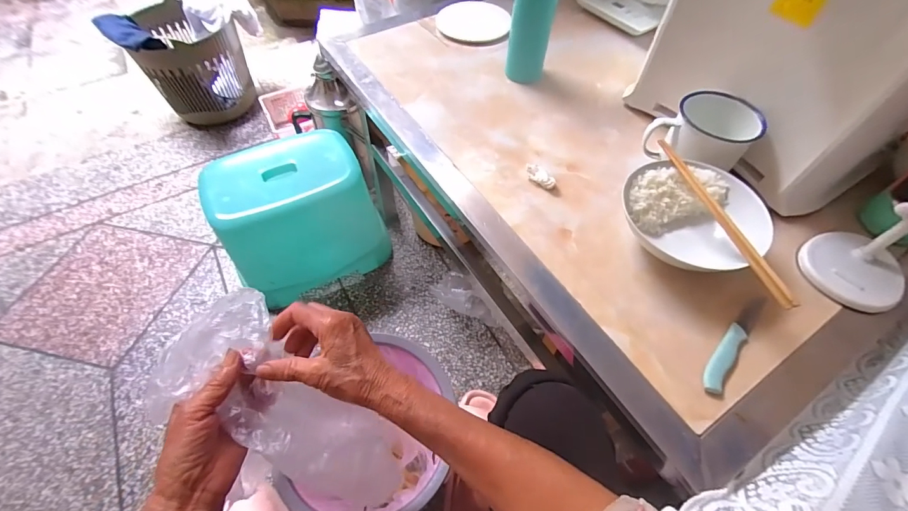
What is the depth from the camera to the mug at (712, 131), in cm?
51.3
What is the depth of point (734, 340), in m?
0.404
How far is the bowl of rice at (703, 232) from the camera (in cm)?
46.3
